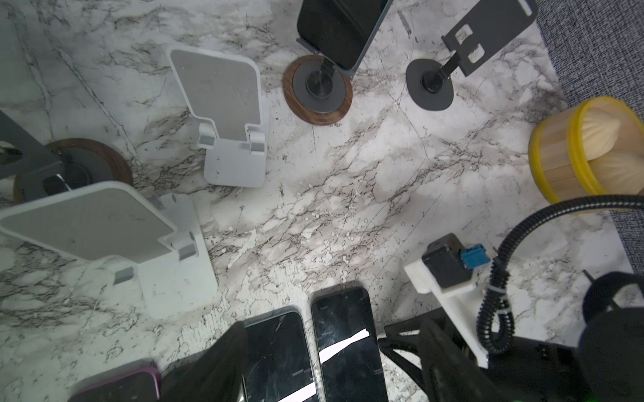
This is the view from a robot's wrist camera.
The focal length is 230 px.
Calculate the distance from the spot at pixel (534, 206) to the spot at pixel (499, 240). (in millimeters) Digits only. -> 91
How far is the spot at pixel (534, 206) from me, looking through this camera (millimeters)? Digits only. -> 362
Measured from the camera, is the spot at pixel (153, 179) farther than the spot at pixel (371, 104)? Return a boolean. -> false
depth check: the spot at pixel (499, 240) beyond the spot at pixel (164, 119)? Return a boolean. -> true
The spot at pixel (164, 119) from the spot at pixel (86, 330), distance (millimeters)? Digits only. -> 212
